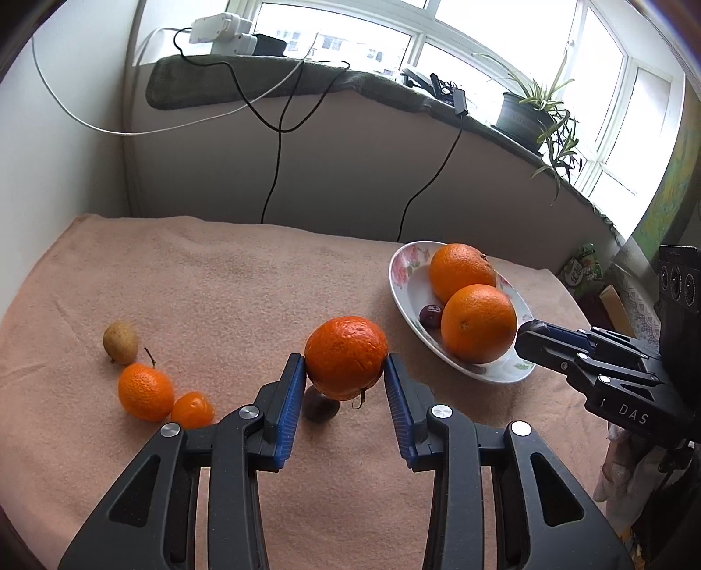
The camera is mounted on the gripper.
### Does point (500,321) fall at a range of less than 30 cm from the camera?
Yes

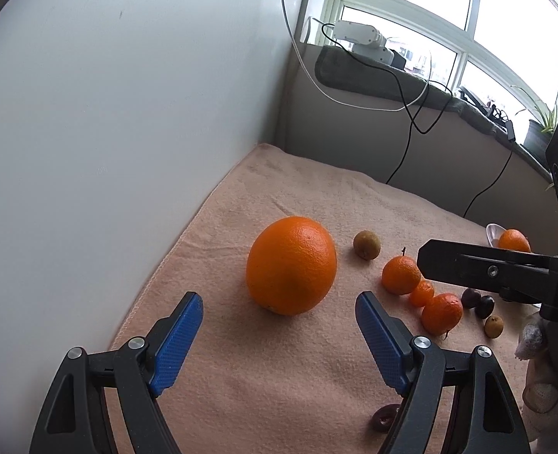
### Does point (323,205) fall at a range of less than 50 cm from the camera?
Yes

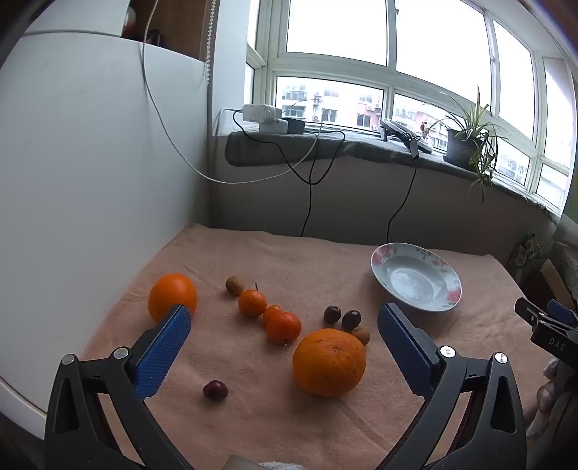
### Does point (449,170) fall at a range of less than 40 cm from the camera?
No

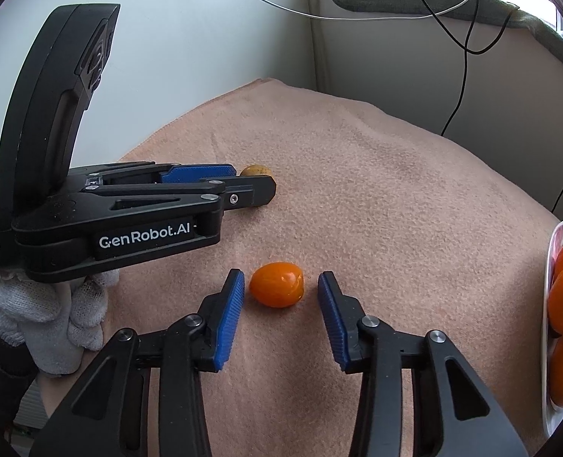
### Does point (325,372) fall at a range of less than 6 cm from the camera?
No

